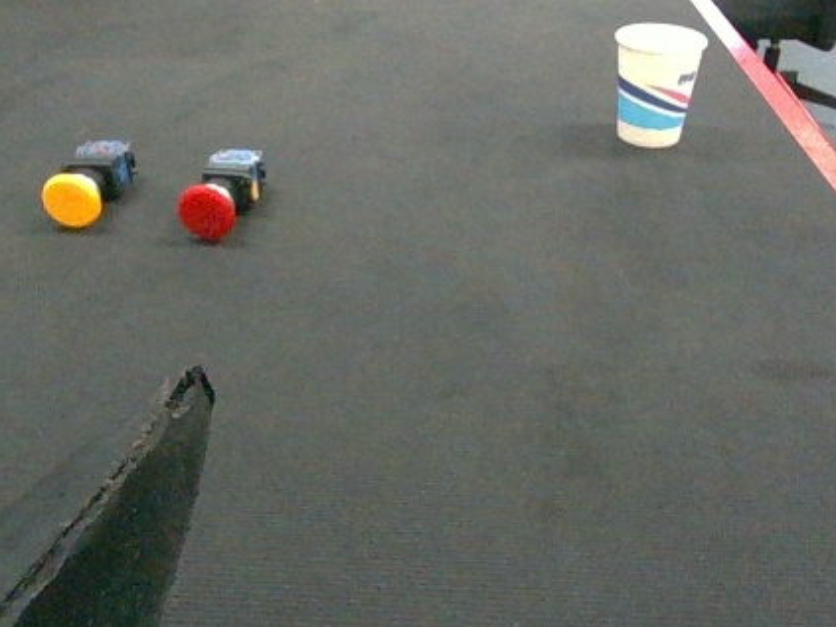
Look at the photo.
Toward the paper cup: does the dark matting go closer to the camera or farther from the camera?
farther
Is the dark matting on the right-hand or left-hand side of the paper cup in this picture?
left
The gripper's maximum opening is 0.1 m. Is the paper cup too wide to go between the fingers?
no
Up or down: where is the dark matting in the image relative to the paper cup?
down
